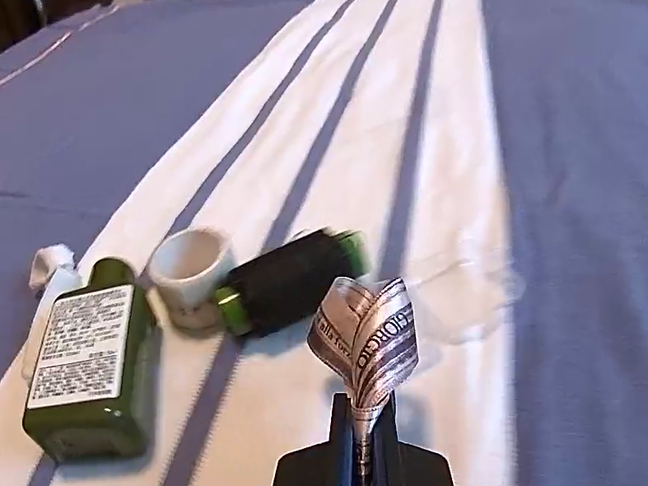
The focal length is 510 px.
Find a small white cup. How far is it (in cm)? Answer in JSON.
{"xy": [193, 260], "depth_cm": 18.8}
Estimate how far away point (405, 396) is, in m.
0.160
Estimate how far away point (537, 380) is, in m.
0.159
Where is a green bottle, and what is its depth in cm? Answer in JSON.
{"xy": [98, 364], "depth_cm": 14.9}
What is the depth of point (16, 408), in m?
0.167
